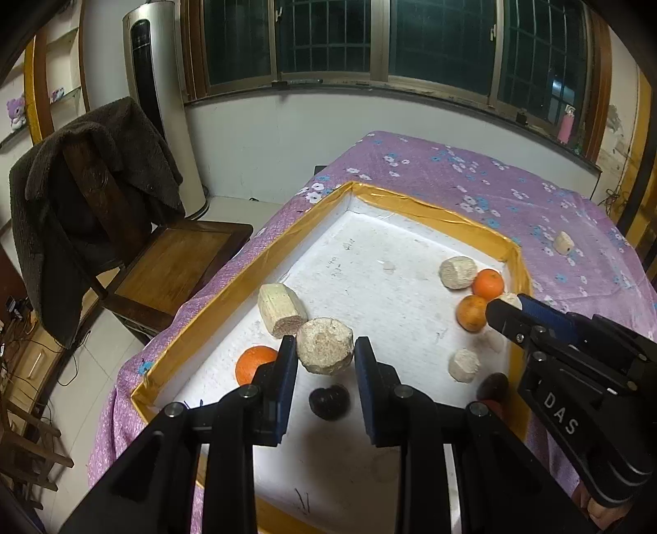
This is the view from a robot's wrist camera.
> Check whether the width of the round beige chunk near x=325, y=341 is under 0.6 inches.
No
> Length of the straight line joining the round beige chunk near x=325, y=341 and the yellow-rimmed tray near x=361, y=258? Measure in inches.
5.8
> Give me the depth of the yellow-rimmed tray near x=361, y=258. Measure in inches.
9.8
